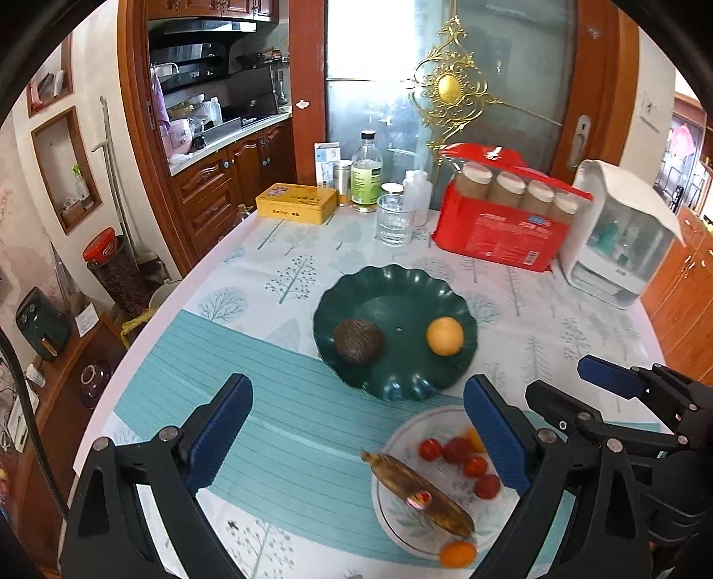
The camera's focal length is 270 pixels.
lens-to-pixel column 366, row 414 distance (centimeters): 32.0
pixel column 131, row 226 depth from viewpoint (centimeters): 104.6
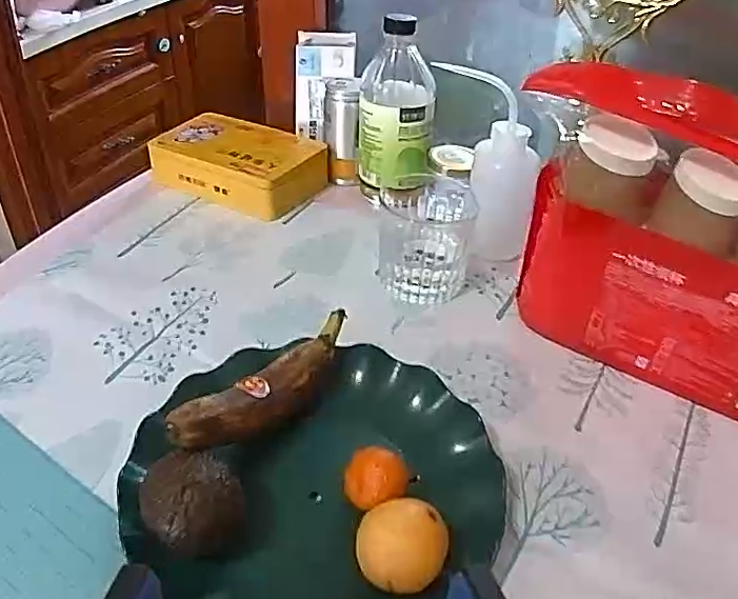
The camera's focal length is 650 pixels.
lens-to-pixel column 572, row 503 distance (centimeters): 40.1
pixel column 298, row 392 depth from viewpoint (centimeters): 42.1
